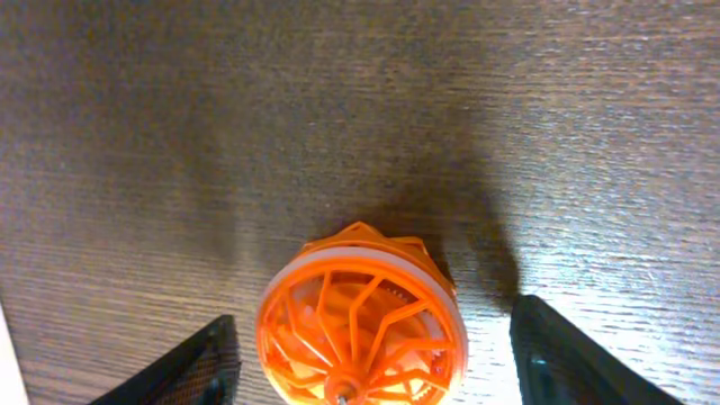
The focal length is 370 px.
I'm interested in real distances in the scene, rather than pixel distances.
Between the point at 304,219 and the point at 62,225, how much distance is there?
0.084m

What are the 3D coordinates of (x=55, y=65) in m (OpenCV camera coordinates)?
(-0.088, -0.040, 0.106)

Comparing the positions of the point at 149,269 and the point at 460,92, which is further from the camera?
the point at 149,269

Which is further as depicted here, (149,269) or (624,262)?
(149,269)

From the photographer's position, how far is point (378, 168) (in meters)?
0.098

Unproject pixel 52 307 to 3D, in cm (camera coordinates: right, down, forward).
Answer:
(-11.0, 3.9, 13.1)

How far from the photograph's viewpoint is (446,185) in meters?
0.096

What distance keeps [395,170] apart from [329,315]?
0.041 m

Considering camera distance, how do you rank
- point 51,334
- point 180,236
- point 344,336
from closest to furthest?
point 344,336, point 180,236, point 51,334

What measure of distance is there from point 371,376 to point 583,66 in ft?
0.281

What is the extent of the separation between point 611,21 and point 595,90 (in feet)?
0.048

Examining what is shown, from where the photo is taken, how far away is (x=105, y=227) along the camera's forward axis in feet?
0.387

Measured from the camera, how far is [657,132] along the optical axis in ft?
0.279

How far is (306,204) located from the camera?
0.104 m

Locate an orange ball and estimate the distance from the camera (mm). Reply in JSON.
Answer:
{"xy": [360, 326], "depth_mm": 82}

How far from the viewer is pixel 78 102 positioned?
0.354 ft

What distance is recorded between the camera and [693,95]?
8.2 centimetres

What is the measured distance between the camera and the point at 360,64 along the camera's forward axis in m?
0.092
